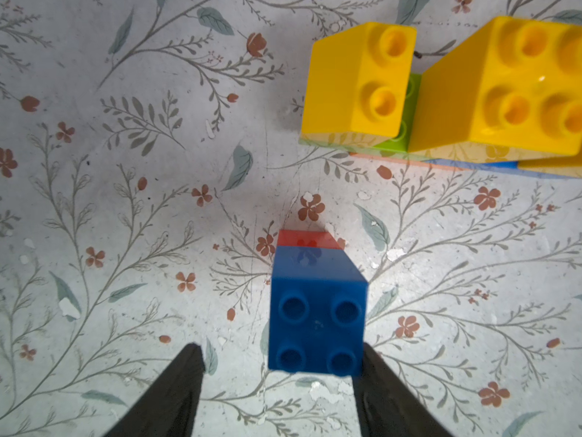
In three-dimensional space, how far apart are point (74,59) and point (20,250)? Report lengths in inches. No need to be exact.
5 inches
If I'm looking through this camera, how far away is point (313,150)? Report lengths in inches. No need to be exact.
6 inches
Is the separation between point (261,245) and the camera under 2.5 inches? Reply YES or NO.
NO
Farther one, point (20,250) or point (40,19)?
Point (20,250)
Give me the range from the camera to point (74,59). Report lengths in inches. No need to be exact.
5 inches
